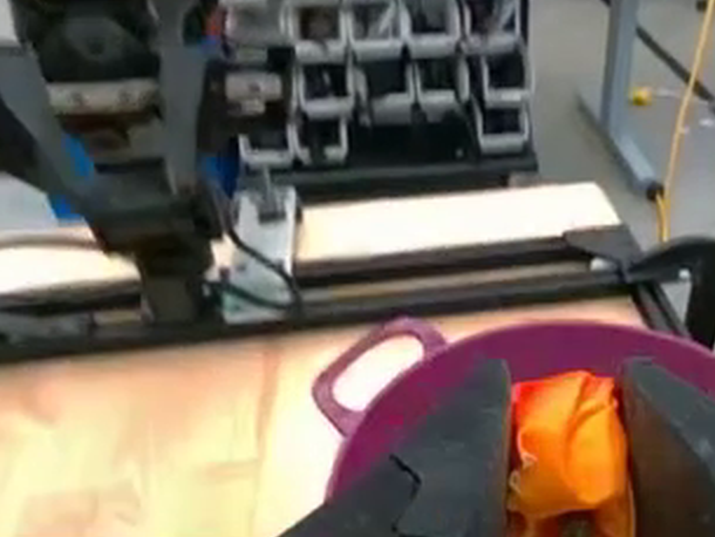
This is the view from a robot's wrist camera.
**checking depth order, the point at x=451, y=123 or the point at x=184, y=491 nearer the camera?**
the point at x=184, y=491

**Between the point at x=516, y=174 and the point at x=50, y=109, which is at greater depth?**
the point at x=516, y=174

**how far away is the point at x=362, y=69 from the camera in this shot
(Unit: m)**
2.25 m

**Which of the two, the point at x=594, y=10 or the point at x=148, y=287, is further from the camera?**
the point at x=594, y=10

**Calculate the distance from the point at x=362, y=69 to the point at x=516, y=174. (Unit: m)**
0.57 m

